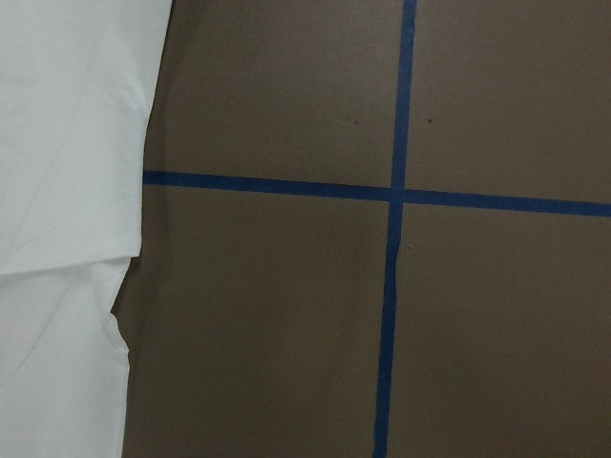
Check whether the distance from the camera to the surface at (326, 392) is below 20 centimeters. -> no
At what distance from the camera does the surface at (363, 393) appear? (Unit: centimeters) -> Around 31.7 centimeters.
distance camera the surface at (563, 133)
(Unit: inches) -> It's 13.0 inches away.
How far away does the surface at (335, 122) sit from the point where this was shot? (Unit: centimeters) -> Estimated at 32.7 centimeters.
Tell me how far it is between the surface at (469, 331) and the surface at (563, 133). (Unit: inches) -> roughly 6.5 inches
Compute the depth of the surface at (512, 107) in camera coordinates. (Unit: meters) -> 0.330 meters, roughly.
